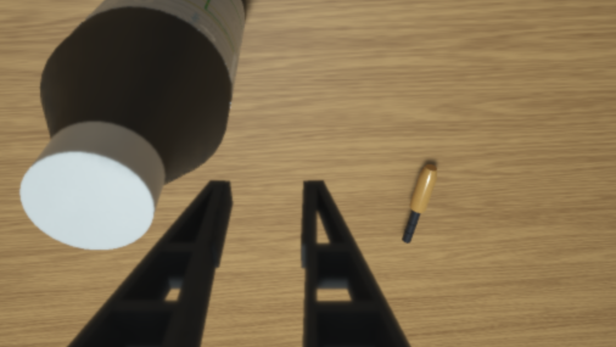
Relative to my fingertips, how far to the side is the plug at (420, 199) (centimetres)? Right: 7.7 cm.
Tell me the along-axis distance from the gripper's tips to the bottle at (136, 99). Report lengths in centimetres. 2.1 cm.
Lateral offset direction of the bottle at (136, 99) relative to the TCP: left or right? Left.
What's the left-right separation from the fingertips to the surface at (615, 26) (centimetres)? Right: 17.2 cm.
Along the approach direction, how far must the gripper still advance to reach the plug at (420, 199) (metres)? 0.138 m.
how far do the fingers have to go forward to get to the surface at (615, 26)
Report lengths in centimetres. 15.9 cm.
